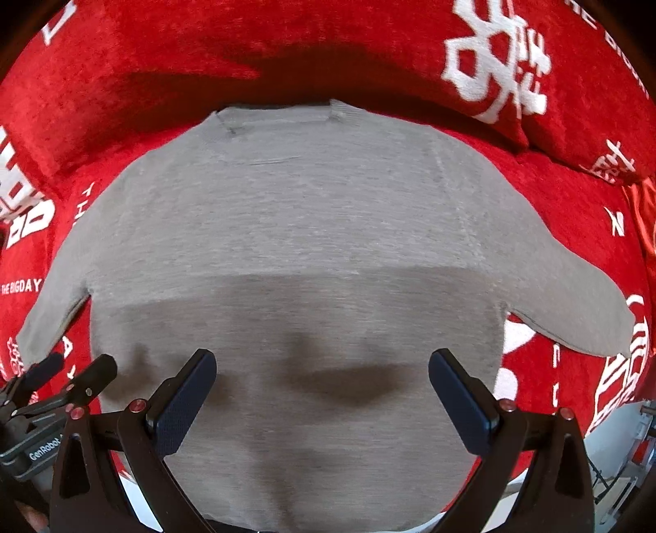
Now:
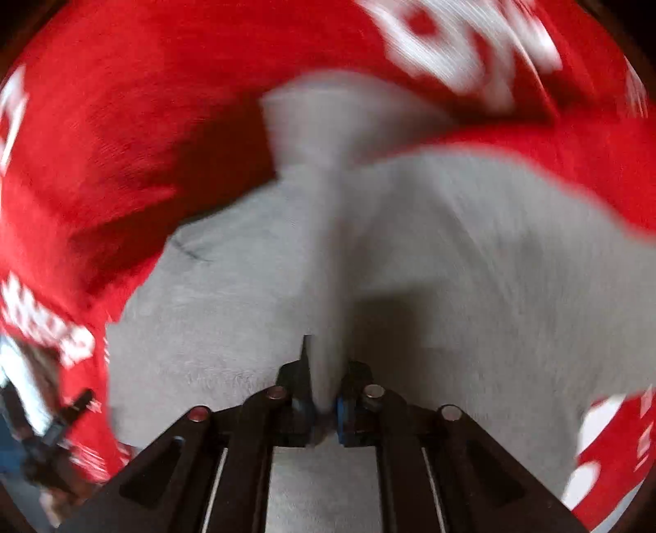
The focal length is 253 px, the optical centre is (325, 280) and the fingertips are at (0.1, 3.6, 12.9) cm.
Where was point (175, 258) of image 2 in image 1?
[211, 131]
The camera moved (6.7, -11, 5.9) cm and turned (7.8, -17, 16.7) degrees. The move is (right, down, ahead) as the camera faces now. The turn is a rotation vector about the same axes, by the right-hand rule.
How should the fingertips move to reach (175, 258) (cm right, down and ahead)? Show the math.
Same point in image 1: (211, 131)
Lens distortion: too large to triangulate
Estimated depth ≈ 26.1 cm
Right of the camera ≈ -17.8 cm
Down from the camera ≈ -2.6 cm
Offset = (right, down, depth) - fingertips = (-17.8, -2.6, 26.1) - (0.1, 3.6, 12.9) = (-17.9, -6.2, 13.2) cm
Would closing now pinch that exact spot? no
